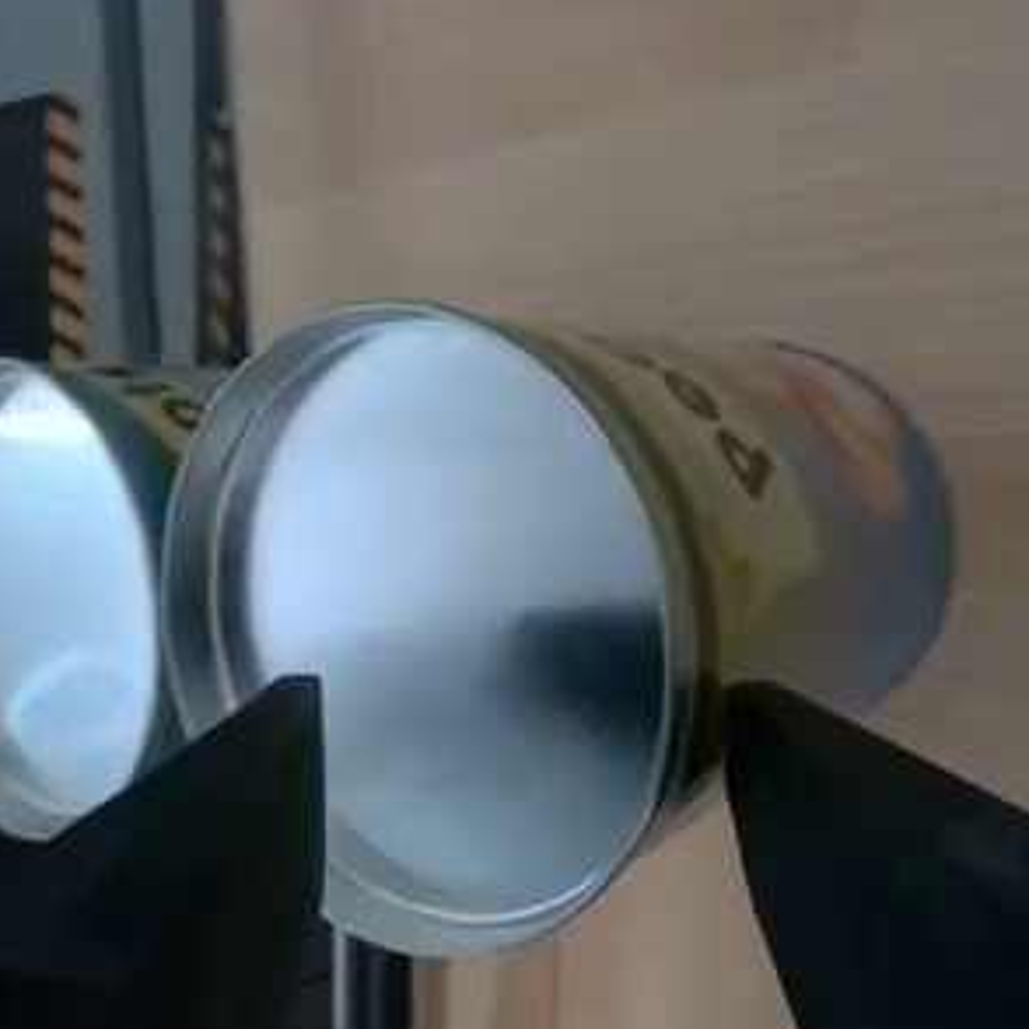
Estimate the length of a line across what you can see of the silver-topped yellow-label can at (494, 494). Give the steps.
Actual span ≈ 5.8 cm
Edge pixels: (359, 305), (702, 787)
Apparent span = √((702 - 359)² + (787 - 305)²) = 592 px
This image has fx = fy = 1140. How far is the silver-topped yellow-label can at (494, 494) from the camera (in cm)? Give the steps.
Distance from the camera = focal length · actual span / apparent span = 1140 · 5.8 / 592 = 11.2 cm
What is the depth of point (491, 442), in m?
0.11
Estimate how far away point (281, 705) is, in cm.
9.8
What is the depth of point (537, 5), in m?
0.21
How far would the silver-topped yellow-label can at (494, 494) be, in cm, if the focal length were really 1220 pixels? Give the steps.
Distance from the camera = focal length · actual span / apparent span = 1220 · 5.8 / 592 = 12.0 cm
